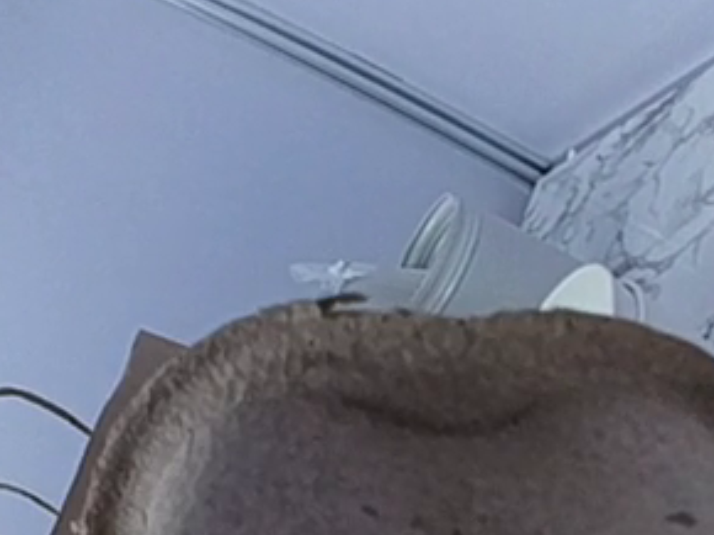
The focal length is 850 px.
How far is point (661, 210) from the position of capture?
0.633m

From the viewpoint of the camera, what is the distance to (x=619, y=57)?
771mm

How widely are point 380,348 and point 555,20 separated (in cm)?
74.6

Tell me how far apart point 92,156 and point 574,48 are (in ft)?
1.685

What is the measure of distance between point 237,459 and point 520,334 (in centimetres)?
3.0

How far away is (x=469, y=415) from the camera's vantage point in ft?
0.260

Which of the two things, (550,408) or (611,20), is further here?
(611,20)

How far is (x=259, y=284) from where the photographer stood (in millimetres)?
912

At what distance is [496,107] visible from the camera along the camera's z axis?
952mm

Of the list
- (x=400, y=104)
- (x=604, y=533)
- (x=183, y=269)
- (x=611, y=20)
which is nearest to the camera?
(x=604, y=533)

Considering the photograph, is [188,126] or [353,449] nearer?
[353,449]

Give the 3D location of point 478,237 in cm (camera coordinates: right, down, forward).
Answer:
(8.4, -2.1, 58.3)

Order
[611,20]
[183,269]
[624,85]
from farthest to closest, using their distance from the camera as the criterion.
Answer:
1. [183,269]
2. [624,85]
3. [611,20]

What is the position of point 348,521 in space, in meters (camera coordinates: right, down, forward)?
(-0.001, 0.022, 0.071)

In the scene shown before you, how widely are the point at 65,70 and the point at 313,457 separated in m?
0.924

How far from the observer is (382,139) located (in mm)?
986

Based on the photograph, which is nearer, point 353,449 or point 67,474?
point 353,449

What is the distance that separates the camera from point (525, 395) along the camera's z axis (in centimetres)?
8.0

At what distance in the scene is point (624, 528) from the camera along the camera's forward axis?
68mm

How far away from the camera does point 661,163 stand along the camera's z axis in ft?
2.213

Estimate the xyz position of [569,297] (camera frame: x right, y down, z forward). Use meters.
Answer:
(0.103, 0.014, 0.405)

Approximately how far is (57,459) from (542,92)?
633mm

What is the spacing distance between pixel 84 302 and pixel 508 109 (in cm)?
50.6
